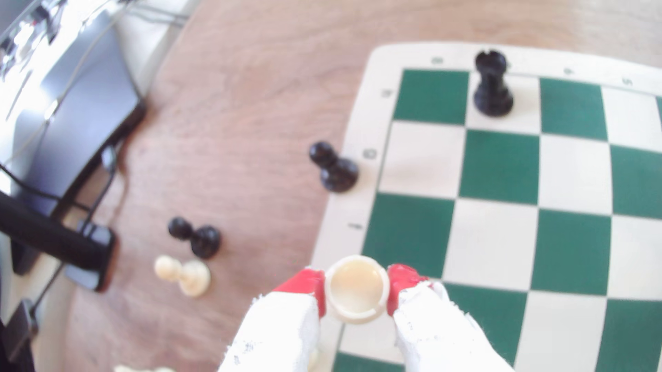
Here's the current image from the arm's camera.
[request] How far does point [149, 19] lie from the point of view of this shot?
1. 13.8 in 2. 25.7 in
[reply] 1.
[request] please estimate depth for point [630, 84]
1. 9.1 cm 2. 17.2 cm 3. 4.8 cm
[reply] 2.
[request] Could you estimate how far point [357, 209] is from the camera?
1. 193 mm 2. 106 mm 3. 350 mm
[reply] 1.
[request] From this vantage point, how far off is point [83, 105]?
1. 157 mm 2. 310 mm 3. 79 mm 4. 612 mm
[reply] 2.
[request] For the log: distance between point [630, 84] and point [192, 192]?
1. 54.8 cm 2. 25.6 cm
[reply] 2.
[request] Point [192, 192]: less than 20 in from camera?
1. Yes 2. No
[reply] 1.
